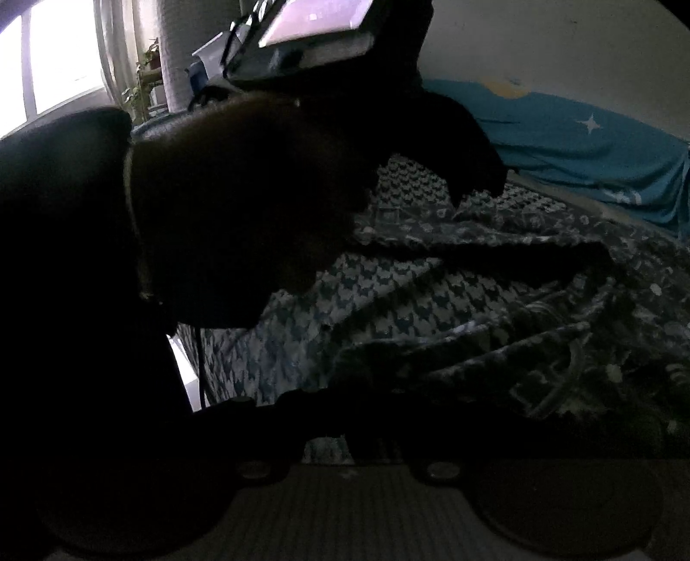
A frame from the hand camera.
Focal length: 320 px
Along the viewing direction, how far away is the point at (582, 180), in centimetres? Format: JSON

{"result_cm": 40.2}

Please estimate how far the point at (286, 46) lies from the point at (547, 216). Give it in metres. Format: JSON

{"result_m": 0.350}

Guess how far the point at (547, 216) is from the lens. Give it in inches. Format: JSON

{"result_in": 13.0}

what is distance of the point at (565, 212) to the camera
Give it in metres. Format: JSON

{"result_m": 0.326}

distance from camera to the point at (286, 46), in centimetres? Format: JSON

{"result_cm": 11.0}

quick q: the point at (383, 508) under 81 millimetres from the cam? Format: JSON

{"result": true}

